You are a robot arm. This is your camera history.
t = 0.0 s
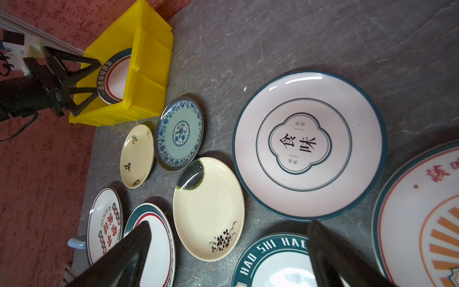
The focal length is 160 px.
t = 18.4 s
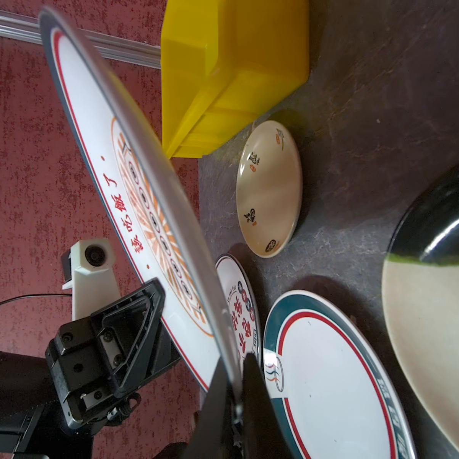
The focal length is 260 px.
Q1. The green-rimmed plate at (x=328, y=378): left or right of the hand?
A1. My answer: right.

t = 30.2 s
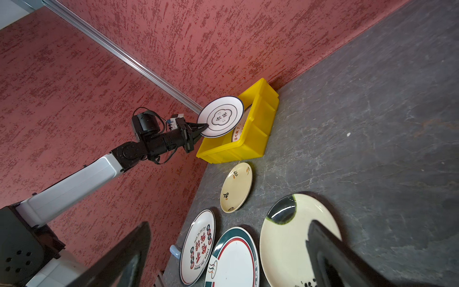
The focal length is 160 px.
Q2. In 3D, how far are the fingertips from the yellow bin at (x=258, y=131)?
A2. 407 mm.

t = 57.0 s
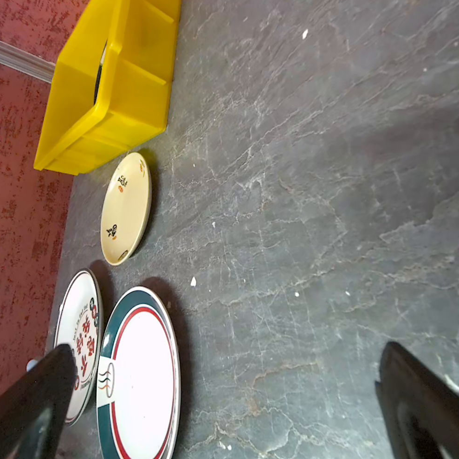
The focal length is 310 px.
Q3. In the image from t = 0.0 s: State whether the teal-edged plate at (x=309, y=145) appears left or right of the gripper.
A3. Right, judging by the image.

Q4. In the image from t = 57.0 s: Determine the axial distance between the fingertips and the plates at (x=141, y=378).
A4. The plates at (x=141, y=378): 158 mm.

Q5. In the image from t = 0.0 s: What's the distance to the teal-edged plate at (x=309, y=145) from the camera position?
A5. Roughly 210 mm.

